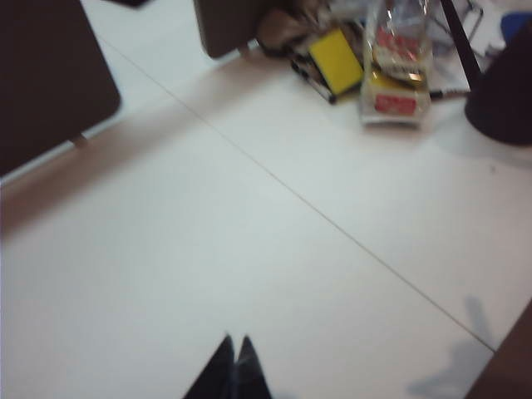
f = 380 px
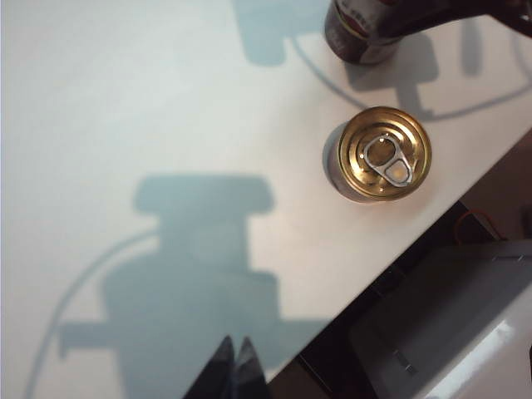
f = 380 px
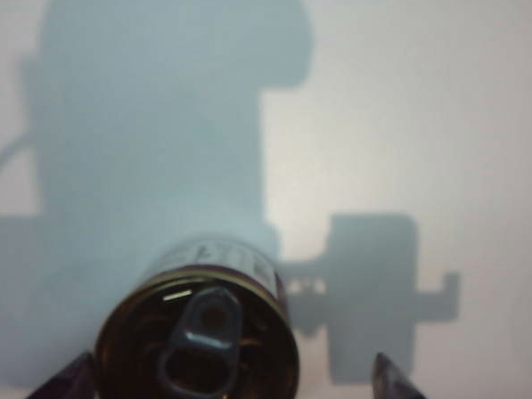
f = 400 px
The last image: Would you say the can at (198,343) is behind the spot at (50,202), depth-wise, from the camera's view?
No
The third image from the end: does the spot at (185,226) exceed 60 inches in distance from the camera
No
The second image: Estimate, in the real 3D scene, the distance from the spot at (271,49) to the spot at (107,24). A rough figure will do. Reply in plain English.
About 4 inches, straight-line.
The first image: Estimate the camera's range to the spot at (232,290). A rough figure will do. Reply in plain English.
21 inches.
